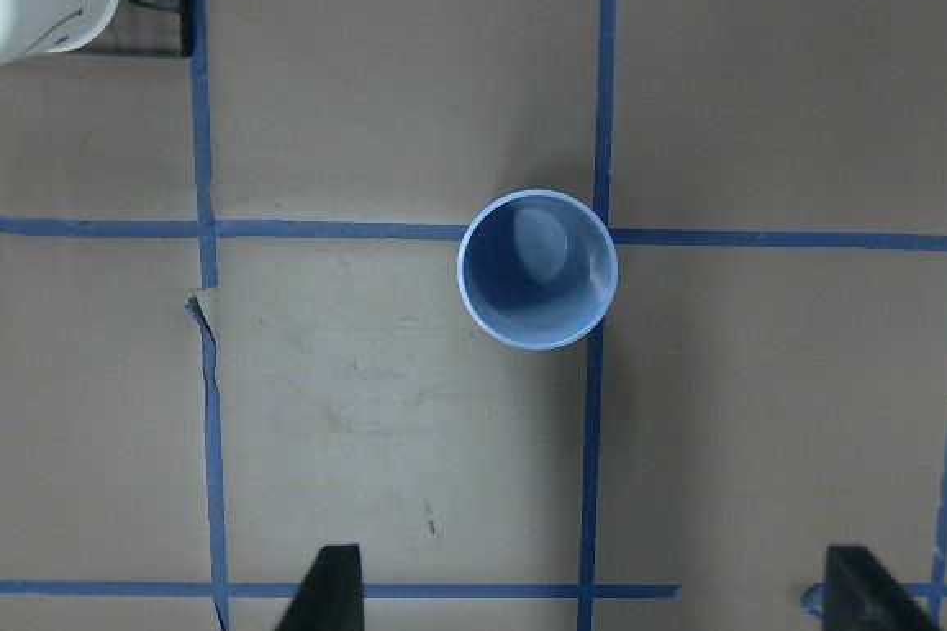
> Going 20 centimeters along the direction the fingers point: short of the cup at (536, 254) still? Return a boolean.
True
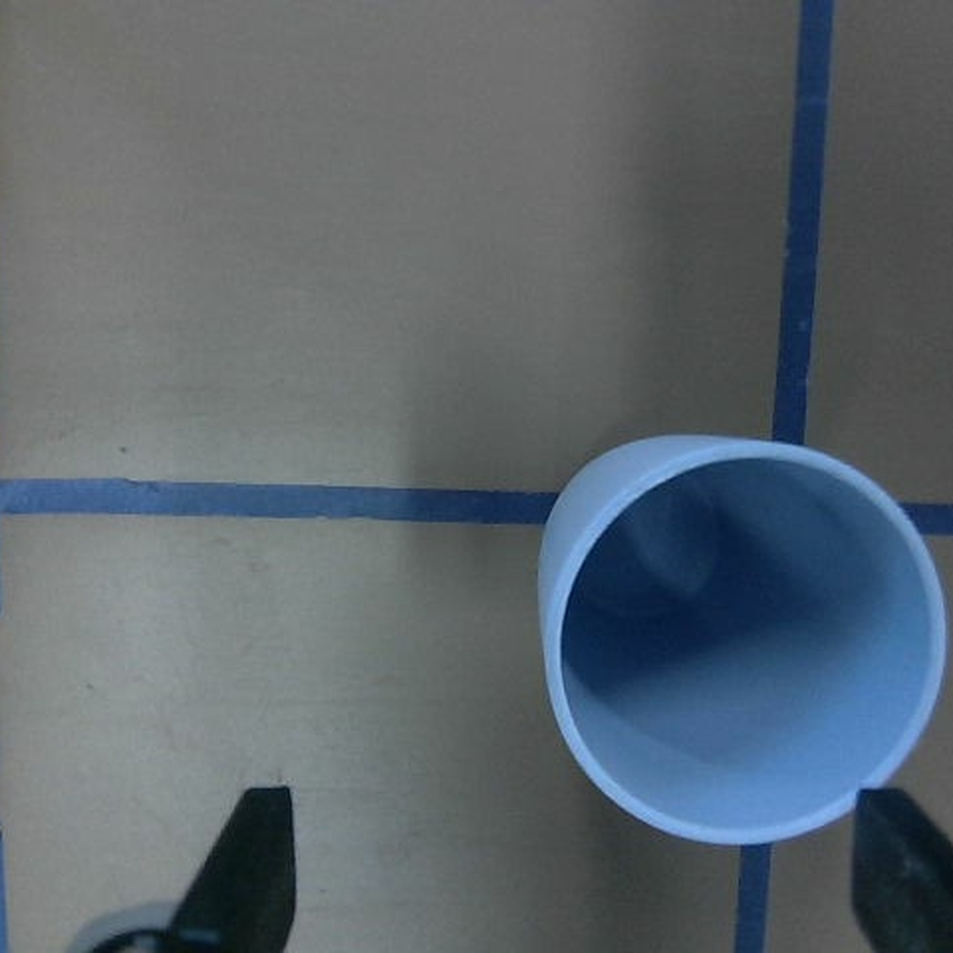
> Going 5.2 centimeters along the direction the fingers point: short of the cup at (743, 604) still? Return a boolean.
True
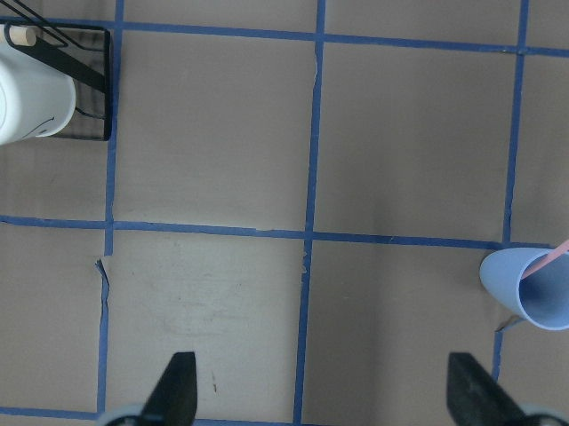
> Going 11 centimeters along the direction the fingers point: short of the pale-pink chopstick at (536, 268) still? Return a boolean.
True
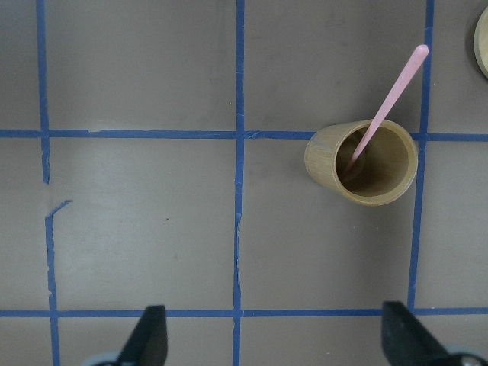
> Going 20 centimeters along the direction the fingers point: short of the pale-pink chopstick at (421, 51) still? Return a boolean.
False
